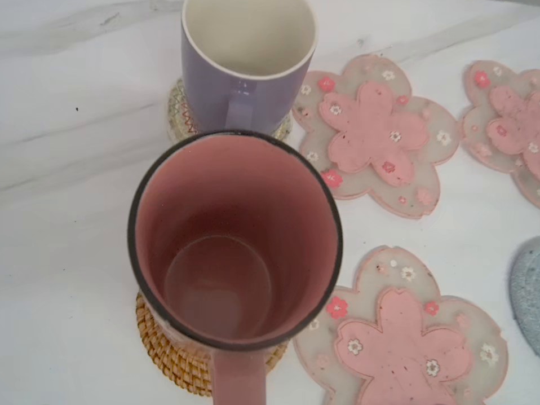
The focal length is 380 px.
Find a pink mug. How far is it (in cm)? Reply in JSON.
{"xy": [234, 174], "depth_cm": 19.2}
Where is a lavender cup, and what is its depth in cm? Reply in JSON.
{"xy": [249, 30], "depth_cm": 26.3}
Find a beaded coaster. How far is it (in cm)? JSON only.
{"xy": [178, 108], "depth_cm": 31.1}
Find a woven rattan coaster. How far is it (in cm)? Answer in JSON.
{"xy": [186, 369], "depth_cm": 24.1}
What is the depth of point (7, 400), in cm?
22.8
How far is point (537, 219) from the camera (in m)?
0.324
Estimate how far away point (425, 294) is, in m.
0.285
